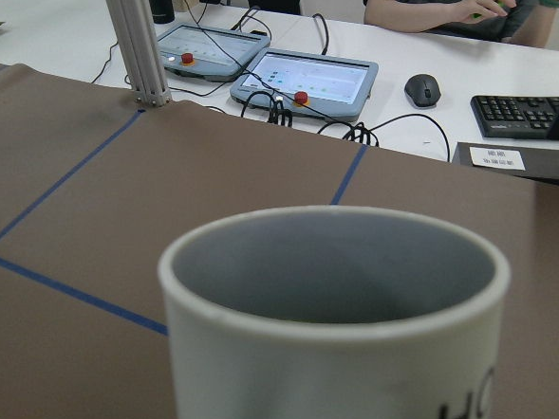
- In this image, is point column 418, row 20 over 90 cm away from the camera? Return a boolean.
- true
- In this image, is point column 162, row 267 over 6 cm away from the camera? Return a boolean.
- true
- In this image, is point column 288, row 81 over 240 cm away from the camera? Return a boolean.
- false
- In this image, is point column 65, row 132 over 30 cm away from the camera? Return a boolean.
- true
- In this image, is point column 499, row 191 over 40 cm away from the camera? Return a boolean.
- true
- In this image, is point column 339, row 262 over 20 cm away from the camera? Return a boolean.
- false
